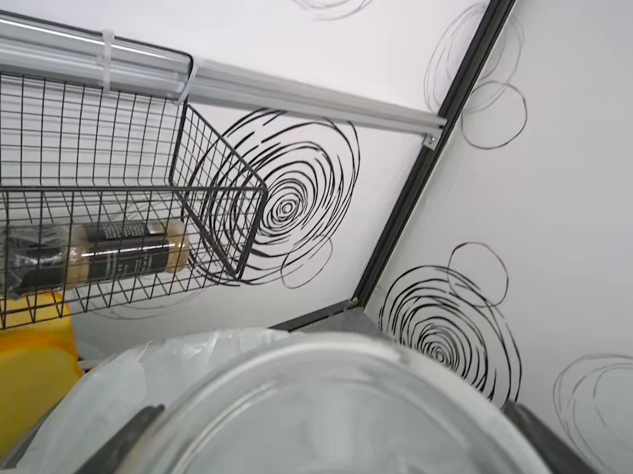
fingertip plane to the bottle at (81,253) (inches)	5.2
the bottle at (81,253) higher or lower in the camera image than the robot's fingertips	higher
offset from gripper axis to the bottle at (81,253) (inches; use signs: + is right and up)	-6.0, -1.6
